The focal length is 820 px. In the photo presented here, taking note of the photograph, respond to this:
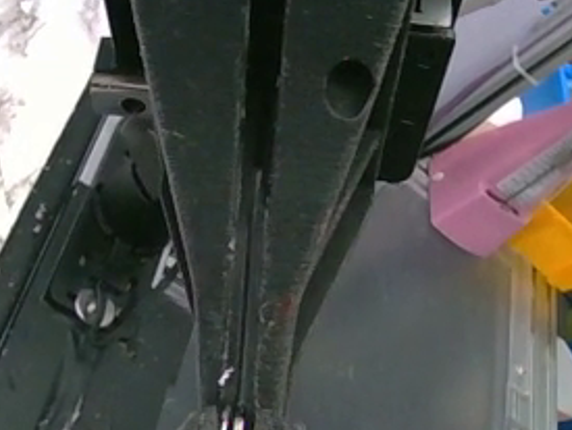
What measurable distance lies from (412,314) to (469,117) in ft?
0.686

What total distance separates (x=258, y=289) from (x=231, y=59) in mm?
40

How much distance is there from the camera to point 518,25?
0.785 m

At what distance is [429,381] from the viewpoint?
2.603 feet

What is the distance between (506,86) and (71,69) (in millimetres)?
411

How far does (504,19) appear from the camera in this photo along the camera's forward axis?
0.786 metres

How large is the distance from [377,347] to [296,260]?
63.7 centimetres

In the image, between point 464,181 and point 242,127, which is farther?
point 464,181

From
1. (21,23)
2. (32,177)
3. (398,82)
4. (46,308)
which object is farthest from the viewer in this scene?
(21,23)

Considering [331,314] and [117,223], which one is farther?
[331,314]

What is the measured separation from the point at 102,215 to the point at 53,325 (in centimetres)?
10.0

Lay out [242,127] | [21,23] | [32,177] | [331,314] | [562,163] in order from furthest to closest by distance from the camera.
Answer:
[562,163] > [331,314] > [21,23] > [32,177] > [242,127]

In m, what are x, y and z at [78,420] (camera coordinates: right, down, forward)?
(-0.139, 0.138, 0.530)

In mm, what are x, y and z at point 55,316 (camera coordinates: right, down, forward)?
(-160, 71, 559)

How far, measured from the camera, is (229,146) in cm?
14.1

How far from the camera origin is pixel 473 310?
2.944ft

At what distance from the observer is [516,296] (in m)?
0.971

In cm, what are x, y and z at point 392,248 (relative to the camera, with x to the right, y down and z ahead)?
(11.0, 3.6, 85.1)

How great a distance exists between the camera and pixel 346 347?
0.736 m

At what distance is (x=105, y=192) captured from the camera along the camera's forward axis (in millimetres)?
619

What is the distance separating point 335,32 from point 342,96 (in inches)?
0.45

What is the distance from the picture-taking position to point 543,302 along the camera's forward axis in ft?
3.299

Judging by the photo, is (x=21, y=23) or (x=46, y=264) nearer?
(x=46, y=264)
